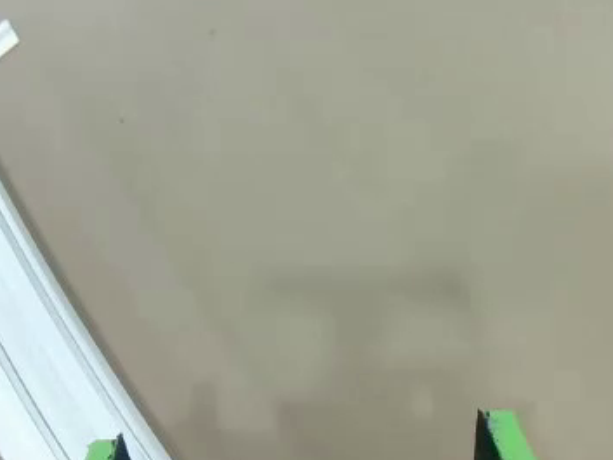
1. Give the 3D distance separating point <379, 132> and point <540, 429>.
That's roughly 0.136 m.
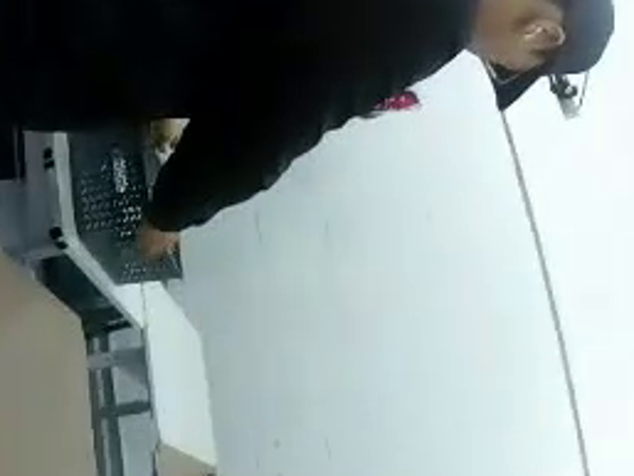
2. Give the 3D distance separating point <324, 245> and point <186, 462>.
That's roughly 2.377 m.
